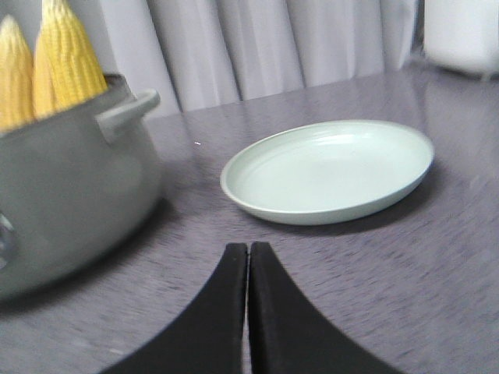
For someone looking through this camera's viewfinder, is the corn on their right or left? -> left
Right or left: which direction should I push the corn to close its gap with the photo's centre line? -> right
